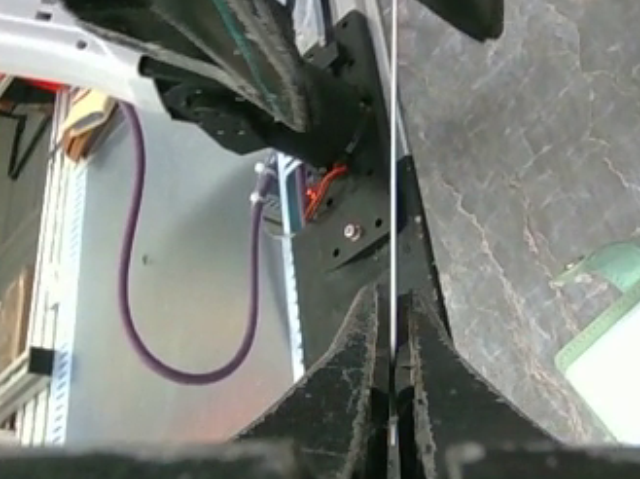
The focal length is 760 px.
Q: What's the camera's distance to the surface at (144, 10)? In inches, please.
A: 7.2
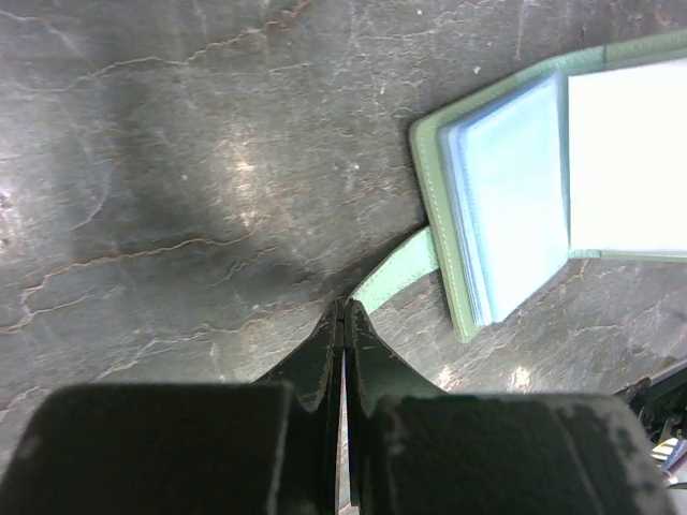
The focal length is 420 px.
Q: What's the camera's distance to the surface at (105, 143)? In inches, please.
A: 4.3
